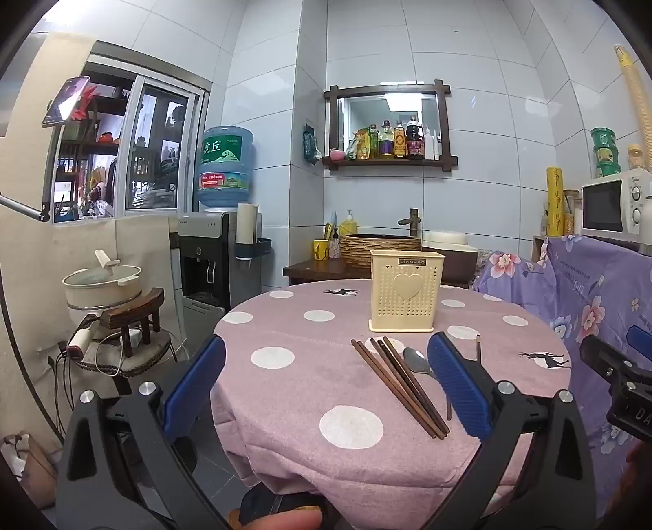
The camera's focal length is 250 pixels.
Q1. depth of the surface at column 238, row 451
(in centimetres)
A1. 25.9 centimetres, roughly.

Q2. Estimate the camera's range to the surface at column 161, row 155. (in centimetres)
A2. Roughly 100.1 centimetres from the viewpoint.

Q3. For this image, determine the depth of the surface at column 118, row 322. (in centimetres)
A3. Maybe 41.8 centimetres.

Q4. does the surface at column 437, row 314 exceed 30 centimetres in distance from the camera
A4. yes

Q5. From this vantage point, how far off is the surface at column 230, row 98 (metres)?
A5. Close to 1.179 metres.

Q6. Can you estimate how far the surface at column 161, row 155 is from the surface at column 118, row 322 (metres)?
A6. I get 0.983 metres.

